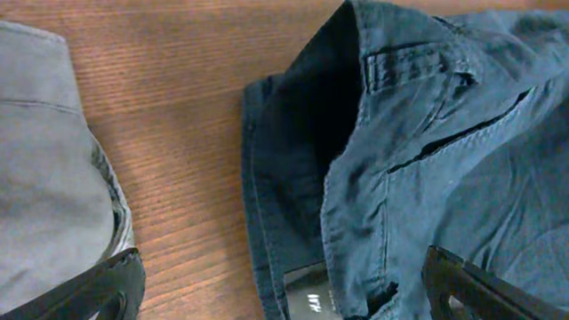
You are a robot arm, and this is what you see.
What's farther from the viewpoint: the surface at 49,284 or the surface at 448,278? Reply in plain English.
Between the surface at 448,278 and the surface at 49,284, the one that lies farther from the camera is the surface at 49,284.
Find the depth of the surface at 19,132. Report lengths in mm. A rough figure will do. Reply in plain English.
The camera sees the surface at 19,132 at a depth of 125 mm.
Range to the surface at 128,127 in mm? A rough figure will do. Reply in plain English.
The surface at 128,127 appears at a camera distance of 152 mm.
